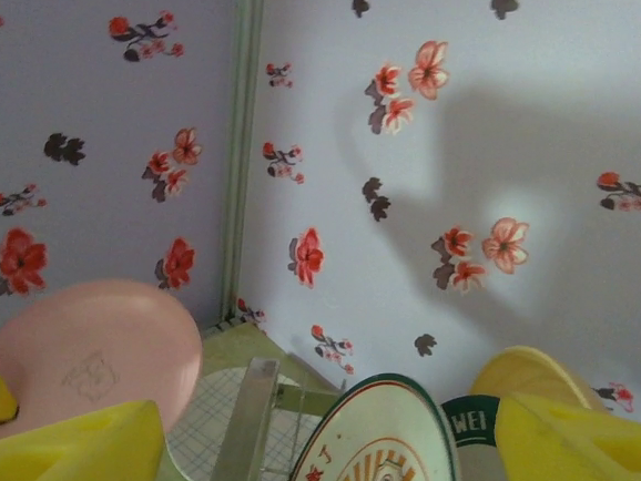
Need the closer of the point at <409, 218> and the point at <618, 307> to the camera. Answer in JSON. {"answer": "point at <618, 307>"}
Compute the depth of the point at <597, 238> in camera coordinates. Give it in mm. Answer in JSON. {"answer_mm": 459}
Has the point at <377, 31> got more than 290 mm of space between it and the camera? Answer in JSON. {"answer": true}
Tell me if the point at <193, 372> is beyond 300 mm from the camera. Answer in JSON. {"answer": true}
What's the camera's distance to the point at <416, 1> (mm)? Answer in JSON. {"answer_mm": 544}
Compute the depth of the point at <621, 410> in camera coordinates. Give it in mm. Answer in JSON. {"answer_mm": 476}
